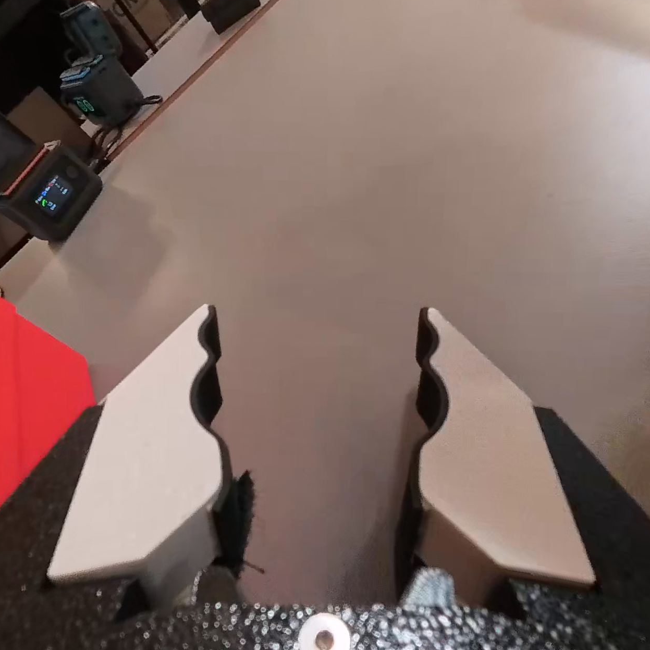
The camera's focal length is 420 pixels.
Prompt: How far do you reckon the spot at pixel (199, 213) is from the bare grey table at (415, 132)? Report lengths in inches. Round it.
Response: 6 in.

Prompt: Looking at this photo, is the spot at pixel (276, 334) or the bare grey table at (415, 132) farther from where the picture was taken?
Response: The bare grey table at (415, 132).

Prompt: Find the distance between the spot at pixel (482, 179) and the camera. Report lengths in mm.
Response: 197 mm.

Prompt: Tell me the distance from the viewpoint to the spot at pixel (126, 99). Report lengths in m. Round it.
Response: 0.46 m.

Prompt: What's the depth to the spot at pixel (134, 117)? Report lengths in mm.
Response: 468 mm.

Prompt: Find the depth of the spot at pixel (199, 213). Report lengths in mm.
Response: 299 mm.

